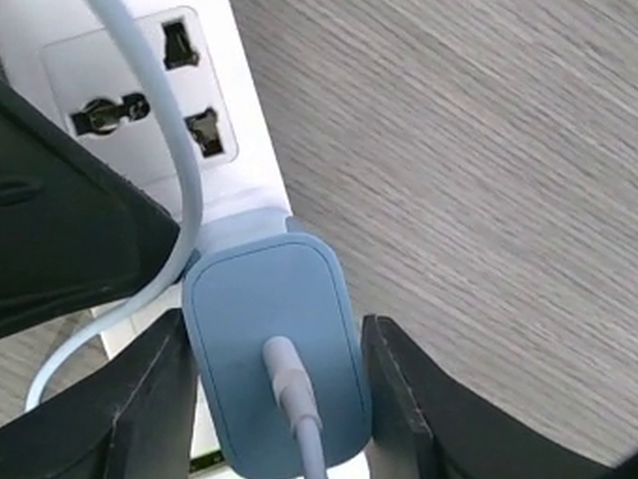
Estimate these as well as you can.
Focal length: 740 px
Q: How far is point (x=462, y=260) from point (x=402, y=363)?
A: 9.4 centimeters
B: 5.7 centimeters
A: A
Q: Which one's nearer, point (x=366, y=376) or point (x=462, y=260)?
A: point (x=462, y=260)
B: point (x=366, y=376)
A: B
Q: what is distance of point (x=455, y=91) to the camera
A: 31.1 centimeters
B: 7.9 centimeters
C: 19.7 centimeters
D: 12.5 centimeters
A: C
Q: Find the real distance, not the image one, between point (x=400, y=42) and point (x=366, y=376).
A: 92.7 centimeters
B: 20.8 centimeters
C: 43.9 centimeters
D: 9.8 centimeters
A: D
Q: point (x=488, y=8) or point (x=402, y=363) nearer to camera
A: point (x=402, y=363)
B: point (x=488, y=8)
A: A
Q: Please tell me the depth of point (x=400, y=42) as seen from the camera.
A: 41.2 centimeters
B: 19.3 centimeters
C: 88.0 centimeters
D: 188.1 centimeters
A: B
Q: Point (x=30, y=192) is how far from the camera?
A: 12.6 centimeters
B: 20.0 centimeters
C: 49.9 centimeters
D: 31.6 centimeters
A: A
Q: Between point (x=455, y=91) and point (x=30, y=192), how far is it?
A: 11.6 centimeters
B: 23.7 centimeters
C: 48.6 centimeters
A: A
